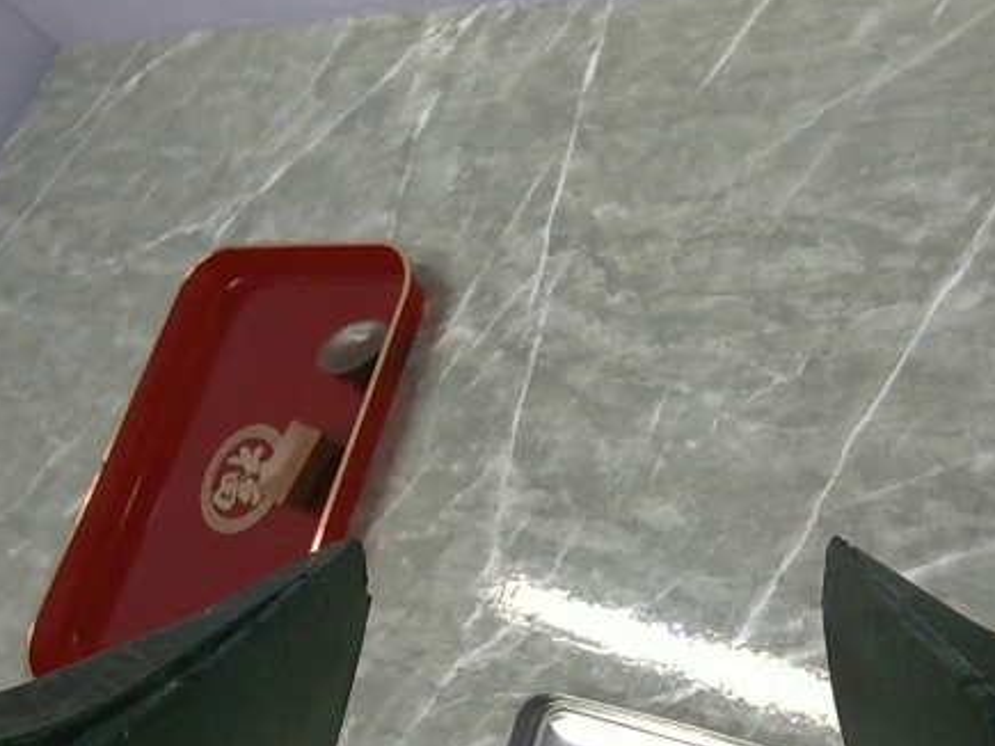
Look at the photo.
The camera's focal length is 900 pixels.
The sideways correction needed to align the end effector with the red tray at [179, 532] is 0.215 m to the left.
Projected onto the approach axis, the distance from the fingertips to the red tray comes to 0.170 m.
